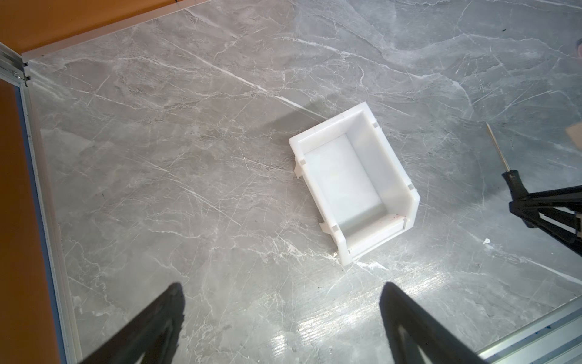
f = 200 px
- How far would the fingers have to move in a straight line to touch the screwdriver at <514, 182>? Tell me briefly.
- About 36.9 cm from the screwdriver at <514, 182>.
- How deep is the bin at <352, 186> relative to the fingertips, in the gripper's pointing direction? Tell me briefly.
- Around 23.4 cm forward.
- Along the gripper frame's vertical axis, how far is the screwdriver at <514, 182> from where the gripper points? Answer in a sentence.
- Move the gripper 4.2 cm down.
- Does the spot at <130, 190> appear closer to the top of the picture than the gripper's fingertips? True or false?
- True.
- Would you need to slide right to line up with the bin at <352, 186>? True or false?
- true
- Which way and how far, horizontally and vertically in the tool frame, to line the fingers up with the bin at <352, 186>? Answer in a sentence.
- It's 10.8 cm right and 7.5 cm down in the gripper's frame.
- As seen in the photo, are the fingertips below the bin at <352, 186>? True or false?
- True.
